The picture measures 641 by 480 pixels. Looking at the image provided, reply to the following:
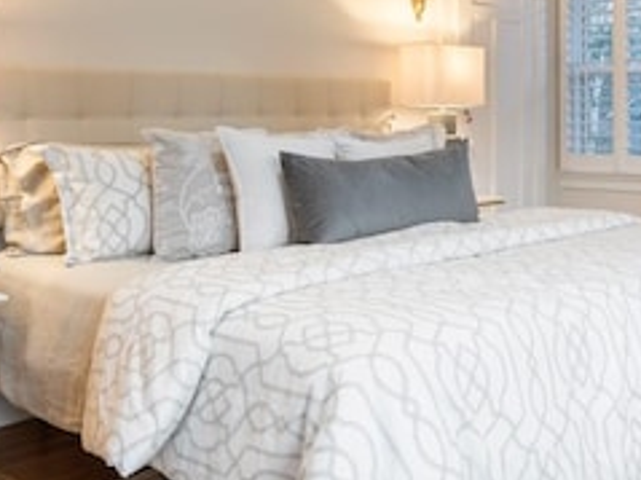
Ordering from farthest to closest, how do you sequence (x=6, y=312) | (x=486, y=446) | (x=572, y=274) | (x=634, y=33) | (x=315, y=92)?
(x=634, y=33) > (x=315, y=92) > (x=6, y=312) > (x=572, y=274) > (x=486, y=446)

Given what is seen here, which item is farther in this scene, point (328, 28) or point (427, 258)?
point (328, 28)

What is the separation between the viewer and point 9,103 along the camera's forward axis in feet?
11.3

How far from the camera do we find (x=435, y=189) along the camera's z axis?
10.8 ft

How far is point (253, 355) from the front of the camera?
212 cm

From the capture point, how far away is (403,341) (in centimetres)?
197

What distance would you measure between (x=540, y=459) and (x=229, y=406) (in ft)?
2.26

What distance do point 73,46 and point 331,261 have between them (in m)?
1.59

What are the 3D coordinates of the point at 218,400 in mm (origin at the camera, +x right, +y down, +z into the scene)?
(-211, 344, 2193)

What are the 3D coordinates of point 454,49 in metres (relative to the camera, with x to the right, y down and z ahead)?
(0.64, -0.91, 4.40)

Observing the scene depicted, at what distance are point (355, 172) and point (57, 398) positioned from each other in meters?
1.09

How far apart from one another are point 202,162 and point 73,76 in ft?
2.51

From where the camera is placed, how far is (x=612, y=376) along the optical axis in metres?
2.32

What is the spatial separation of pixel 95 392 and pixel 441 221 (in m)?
1.32

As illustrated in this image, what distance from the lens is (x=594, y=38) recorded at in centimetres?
538

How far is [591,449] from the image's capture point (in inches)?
87.5

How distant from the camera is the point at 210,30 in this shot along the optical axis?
398 cm

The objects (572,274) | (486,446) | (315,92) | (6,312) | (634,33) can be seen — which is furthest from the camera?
(634,33)

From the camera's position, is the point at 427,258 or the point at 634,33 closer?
the point at 427,258

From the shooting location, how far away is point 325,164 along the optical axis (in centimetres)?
311

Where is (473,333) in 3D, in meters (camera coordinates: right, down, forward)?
(0.34, 0.20, 2.06)

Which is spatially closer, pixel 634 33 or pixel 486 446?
pixel 486 446

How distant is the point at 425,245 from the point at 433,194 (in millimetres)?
528
